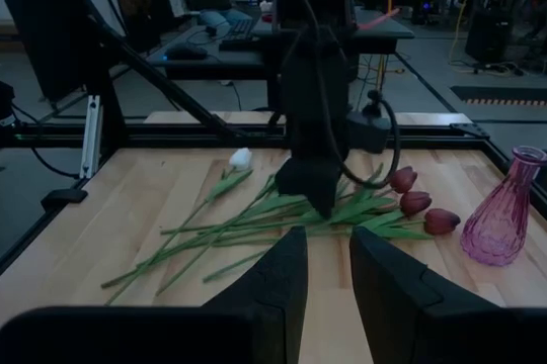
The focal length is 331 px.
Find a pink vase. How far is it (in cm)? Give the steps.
Position in the image: (507, 206)
Edge pixels: (484, 264), (523, 146)
Size in the image = √((523 - 484)² + (264 - 146)²) = 124 px
True size ≈ 15.0 cm
Depth = focal length · true size / size in the image = 331 · 15.0 / 124 = 40.0 cm
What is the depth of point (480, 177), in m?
0.566
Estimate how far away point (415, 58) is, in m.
4.233
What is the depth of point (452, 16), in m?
5.164
